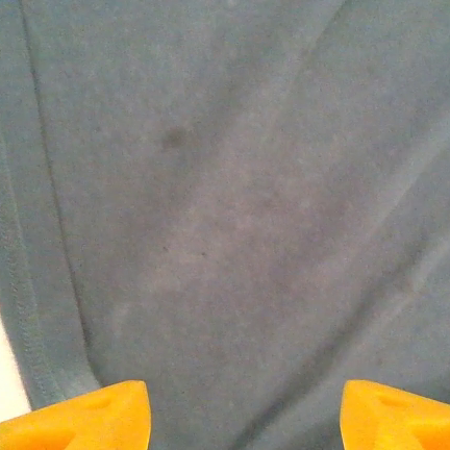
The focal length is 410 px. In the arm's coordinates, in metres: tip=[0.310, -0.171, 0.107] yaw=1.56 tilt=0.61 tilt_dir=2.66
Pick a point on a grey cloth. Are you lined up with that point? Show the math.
Grey cloth: at (249, 205)
Going straight down, the gripper lands at: (184, 347)
Error right in the picture ≈ 0.029 m
Error up in the picture ≈ 0.062 m
Picture right, in the arm's axes = (cos(yaw), sin(yaw)) = (cos(1.56), sin(1.56)) = (0.011, 1.000)
Picture up, in the arm's axes = (-sin(yaw), cos(yaw)) = (-1.000, 0.011)
Move = error right * picture right + error up * picture up = 0.029 * (0.011, 1.000) + 0.062 * (-1.000, 0.011) = (-0.062, 0.030) m
New position = tip + move = (0.310, -0.171) + (-0.062, 0.030) = (0.248, -0.141) m
Distance to move = sqrt((-0.062)^2 + 0.030^2) = 0.069 m
Lined up (within 0.02 m)? 0.069 >= 0.02, so no
